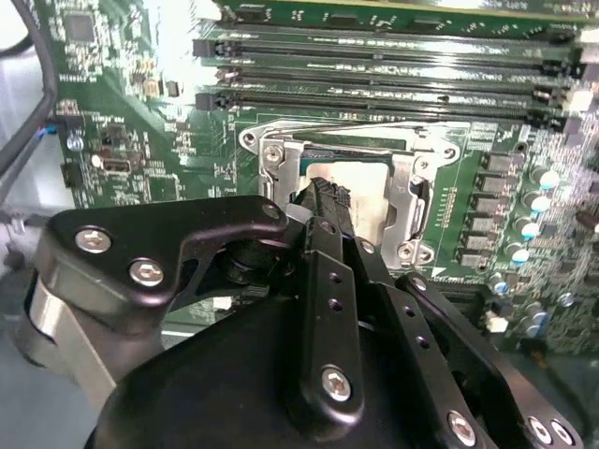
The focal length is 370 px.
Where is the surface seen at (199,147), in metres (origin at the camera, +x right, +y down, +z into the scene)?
(-0.048, -0.037, 0.180)

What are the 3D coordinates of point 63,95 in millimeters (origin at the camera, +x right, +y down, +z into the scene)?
(-111, -60, 174)

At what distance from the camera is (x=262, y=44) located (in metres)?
0.15

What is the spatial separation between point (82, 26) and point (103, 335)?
15.4cm

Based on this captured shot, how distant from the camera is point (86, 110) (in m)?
0.18

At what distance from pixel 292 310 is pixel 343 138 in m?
0.11

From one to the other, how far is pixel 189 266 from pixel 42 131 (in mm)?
116

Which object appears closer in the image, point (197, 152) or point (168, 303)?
point (168, 303)

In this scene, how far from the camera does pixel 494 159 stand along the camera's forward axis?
166mm

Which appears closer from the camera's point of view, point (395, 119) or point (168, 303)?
point (168, 303)

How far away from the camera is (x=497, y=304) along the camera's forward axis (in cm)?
18.9

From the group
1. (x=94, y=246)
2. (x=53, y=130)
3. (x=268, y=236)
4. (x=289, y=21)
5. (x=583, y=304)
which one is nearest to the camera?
(x=94, y=246)

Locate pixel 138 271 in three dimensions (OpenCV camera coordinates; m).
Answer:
(-0.029, 0.009, 0.068)

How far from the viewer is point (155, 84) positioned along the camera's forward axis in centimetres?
16.7

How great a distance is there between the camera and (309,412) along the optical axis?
5.8cm

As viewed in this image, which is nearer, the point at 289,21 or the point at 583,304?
the point at 289,21

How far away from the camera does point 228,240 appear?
0.319 ft

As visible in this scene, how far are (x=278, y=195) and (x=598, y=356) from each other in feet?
0.70

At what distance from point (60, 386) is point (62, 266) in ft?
0.56

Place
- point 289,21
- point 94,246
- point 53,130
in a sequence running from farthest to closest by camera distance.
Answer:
point 53,130 → point 289,21 → point 94,246

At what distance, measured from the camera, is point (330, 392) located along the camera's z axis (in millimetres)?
60

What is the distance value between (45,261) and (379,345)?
0.07m

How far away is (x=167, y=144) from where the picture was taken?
181 millimetres
